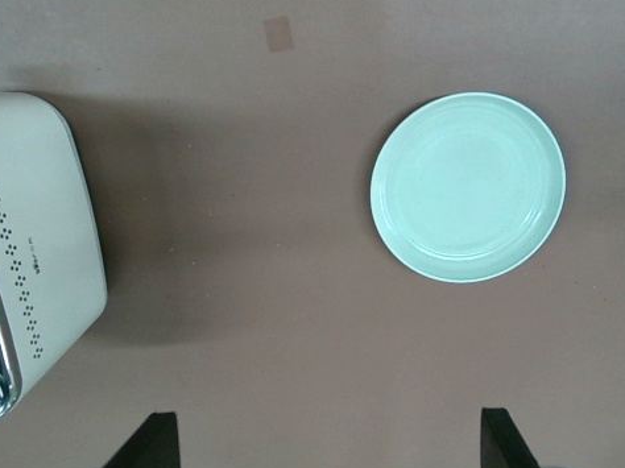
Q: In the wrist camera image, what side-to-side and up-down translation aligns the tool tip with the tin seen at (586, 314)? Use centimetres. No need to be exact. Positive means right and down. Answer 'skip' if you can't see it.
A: skip
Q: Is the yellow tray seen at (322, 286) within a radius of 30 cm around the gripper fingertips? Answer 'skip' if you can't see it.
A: skip
